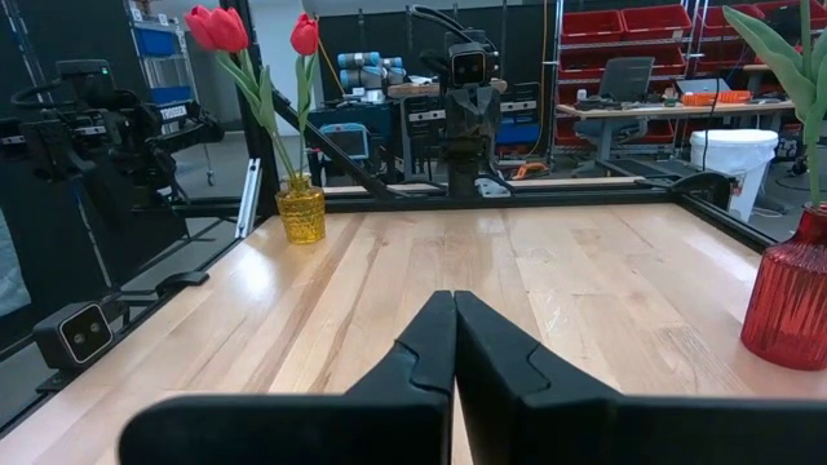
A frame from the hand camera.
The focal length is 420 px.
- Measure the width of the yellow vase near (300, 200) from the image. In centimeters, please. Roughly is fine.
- I'd say 7 cm.
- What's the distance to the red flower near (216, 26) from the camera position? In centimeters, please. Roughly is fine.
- 46 cm.
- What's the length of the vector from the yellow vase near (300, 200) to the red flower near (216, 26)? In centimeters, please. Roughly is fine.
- Around 25 cm, point to point.
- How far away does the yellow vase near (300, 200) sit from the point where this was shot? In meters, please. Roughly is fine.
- The yellow vase near (300, 200) sits about 0.63 m away.
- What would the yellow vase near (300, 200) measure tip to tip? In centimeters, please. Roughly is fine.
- I'd guess 10 cm.
